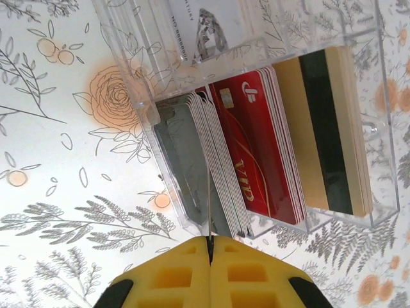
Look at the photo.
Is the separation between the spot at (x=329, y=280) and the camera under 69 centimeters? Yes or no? yes
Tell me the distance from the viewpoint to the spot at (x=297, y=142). 14 centimeters
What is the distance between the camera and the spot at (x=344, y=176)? 12 centimeters
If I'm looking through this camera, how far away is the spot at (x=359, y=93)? 26 centimeters
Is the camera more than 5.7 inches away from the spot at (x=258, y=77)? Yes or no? no
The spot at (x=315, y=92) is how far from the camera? 12 centimeters
